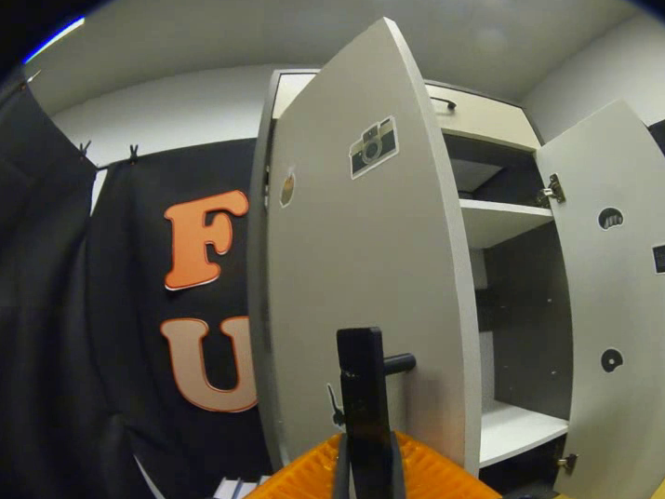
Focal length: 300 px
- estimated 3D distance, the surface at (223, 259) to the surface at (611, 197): 13.2 inches
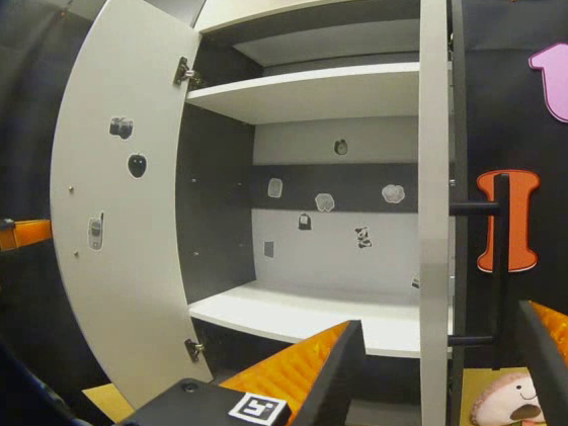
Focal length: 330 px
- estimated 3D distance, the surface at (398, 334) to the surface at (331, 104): 19.3 inches
